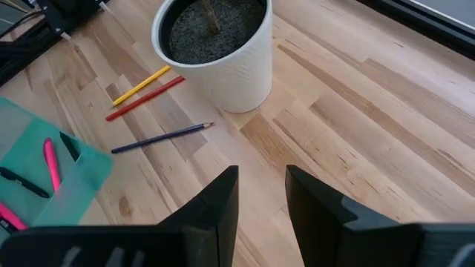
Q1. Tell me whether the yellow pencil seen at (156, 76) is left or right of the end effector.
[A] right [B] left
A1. B

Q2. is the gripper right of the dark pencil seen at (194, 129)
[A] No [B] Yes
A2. B

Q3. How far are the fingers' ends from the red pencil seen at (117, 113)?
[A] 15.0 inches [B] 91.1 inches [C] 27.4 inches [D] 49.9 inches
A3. A

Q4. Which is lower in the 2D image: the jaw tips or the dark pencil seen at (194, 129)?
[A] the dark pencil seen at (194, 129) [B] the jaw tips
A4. B

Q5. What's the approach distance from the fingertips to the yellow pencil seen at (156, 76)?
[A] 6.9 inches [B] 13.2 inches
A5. B

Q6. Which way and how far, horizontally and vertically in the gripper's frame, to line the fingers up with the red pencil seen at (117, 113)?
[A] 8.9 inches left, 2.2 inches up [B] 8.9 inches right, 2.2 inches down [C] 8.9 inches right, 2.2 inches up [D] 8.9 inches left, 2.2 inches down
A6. D

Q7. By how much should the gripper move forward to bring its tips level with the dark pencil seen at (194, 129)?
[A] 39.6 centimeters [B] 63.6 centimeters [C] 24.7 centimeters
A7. C

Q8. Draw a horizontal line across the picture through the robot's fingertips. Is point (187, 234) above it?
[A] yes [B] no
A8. B

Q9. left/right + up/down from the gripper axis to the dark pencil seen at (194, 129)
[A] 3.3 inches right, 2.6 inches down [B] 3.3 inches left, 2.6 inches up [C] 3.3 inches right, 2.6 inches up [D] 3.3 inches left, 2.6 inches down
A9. D

